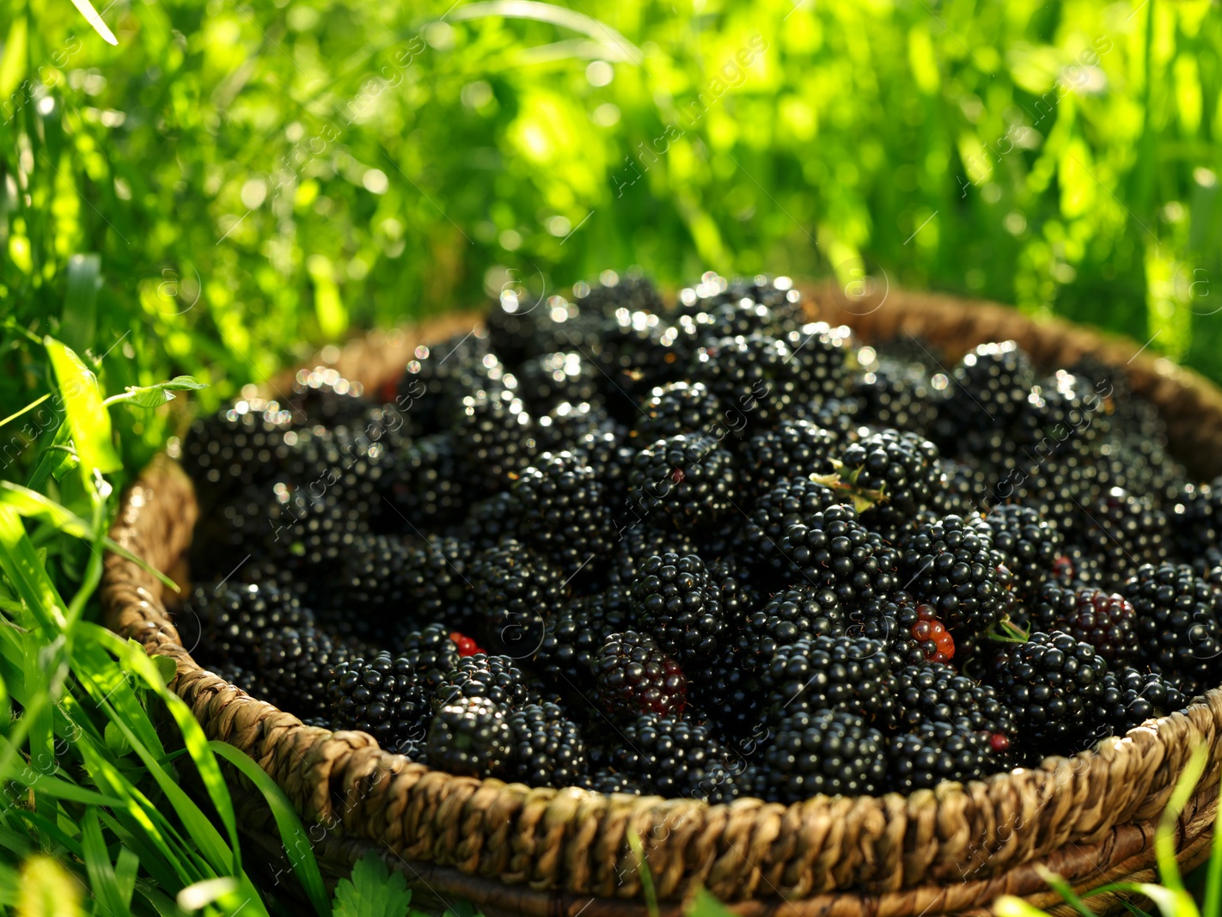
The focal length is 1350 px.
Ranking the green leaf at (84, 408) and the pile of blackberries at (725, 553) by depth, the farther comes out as the pile of blackberries.
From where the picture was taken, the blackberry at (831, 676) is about 222 millimetres away.
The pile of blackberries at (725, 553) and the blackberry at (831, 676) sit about 46 millimetres from each other.
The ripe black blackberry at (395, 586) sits 270 millimetres from the camera.
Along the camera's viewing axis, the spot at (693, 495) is 253 millimetres out.
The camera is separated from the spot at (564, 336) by 313 millimetres.
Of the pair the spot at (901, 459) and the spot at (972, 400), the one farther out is the spot at (972, 400).
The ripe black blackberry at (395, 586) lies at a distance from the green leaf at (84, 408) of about 70 millimetres.
